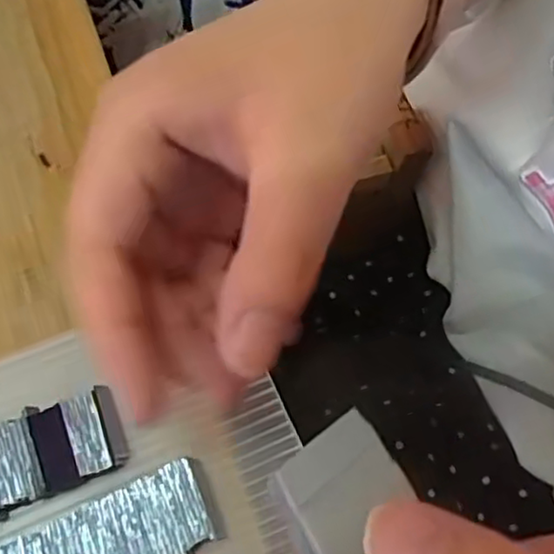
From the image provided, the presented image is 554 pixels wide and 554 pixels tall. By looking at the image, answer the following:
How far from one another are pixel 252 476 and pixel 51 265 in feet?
0.31

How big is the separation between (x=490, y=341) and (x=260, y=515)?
7.41 inches

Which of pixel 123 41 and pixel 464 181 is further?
pixel 123 41

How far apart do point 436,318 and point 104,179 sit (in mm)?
265

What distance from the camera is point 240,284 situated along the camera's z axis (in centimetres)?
14.4

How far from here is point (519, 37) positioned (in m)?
0.29

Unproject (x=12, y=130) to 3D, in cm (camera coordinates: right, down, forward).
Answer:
(-9.8, -5.4, 23.5)

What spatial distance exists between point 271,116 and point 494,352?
234 mm

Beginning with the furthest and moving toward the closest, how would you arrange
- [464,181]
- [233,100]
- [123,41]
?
[123,41] > [464,181] > [233,100]

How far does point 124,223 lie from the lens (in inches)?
5.94

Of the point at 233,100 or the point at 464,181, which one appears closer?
the point at 233,100

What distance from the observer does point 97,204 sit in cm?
15.0

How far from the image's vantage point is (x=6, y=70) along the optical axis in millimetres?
243

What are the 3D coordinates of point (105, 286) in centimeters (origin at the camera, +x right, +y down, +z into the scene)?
(-4.0, 0.2, 15.0)

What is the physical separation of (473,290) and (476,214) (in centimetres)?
4.3

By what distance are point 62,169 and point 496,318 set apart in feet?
0.70

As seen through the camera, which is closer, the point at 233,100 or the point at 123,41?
the point at 233,100

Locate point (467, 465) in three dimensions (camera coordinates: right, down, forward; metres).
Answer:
(0.098, 0.097, 0.353)

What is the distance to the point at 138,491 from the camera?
0.600ft

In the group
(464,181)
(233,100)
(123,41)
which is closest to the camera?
(233,100)

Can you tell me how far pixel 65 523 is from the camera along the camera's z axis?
179 mm

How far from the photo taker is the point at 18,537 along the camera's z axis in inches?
6.97

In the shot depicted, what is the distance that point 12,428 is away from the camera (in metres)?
0.19
